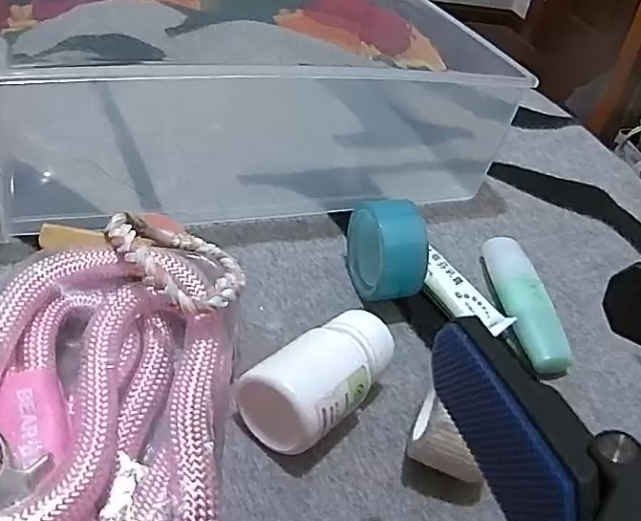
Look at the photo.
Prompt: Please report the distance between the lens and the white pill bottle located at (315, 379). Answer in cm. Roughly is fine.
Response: 16 centimetres

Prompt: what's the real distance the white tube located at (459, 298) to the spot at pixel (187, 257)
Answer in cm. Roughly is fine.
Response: 11 centimetres

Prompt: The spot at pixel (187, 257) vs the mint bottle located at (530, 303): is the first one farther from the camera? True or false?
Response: False

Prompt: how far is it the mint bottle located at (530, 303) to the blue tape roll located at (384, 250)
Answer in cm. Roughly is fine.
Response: 7 centimetres

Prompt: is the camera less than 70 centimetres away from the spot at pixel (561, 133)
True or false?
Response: True

